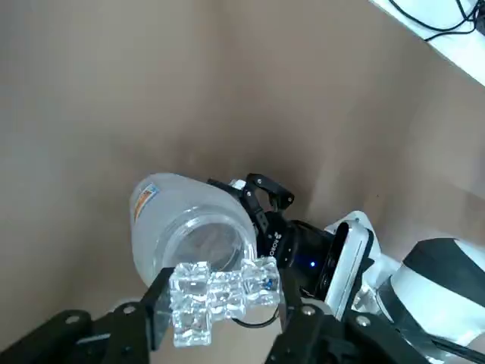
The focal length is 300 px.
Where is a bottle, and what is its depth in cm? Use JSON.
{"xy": [186, 221], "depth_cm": 17.8}
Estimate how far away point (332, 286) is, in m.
0.299
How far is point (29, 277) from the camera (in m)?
0.347
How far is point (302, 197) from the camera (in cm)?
48.4
